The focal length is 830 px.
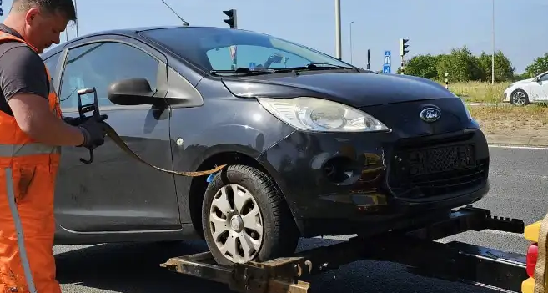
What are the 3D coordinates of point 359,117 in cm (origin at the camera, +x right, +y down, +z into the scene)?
(43, -15, 419)

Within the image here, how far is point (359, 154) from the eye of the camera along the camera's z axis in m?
4.09

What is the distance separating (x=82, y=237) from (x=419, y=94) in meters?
2.29

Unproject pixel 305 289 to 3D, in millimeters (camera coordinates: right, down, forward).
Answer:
(146, 655, 3787)

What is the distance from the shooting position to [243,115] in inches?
172

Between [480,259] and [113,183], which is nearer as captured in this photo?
[480,259]

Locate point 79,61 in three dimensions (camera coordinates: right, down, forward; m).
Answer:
(-1.28, -0.56, 5.51)

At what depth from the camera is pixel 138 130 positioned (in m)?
4.87

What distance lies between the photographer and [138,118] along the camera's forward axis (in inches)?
193

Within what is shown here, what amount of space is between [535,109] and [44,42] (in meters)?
17.4

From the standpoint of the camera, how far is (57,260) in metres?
6.55

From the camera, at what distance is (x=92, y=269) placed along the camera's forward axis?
20.4ft

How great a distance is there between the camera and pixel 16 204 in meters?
3.28

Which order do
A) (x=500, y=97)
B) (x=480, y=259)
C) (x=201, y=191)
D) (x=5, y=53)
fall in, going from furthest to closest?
(x=500, y=97) → (x=201, y=191) → (x=480, y=259) → (x=5, y=53)

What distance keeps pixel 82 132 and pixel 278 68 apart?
1.83 metres

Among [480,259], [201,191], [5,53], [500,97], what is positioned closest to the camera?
[5,53]

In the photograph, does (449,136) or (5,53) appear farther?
(449,136)

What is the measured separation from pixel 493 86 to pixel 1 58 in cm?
3779

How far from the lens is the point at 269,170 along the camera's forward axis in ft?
13.8

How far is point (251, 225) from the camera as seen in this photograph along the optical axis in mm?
4276

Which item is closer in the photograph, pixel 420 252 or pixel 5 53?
pixel 5 53

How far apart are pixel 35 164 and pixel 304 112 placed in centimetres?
144

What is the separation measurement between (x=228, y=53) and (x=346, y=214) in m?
1.47
